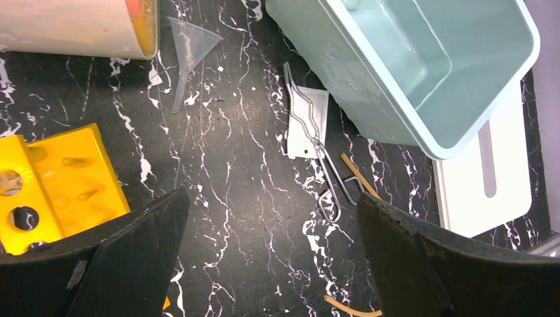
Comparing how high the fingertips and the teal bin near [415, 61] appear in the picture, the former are lower.
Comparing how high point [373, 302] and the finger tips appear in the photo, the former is lower.
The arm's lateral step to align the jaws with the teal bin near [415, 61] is 0.23 m to the right.
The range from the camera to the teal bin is 0.45 m.
